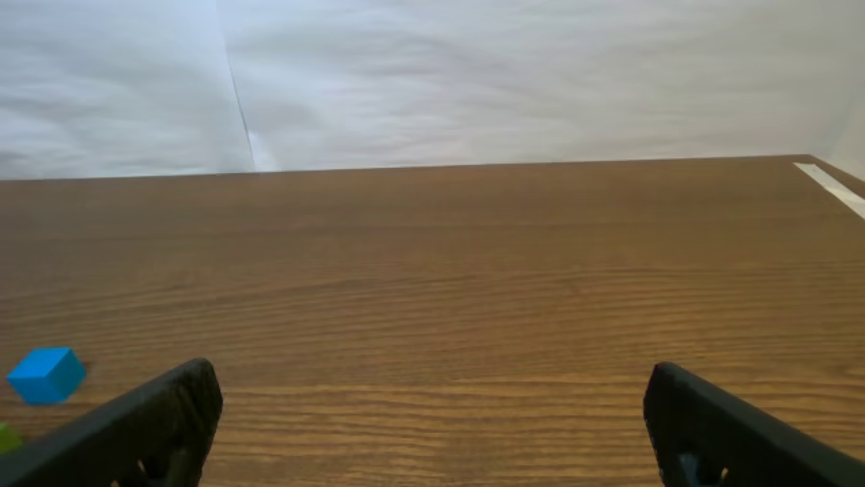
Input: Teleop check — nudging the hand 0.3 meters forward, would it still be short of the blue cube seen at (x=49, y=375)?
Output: No
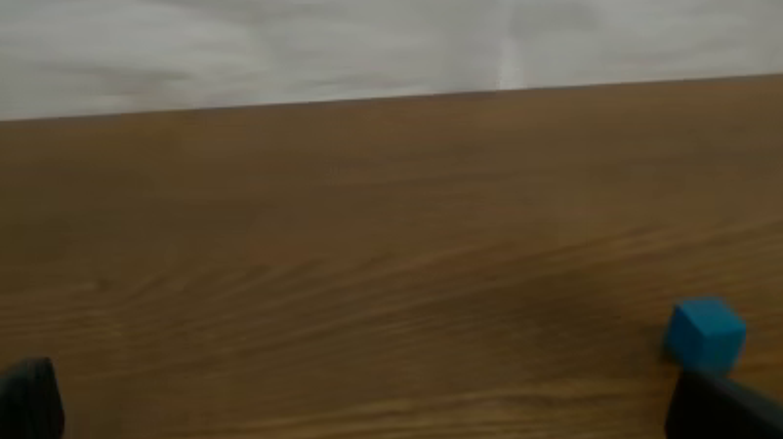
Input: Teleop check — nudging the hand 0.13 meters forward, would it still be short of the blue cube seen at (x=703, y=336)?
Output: Yes
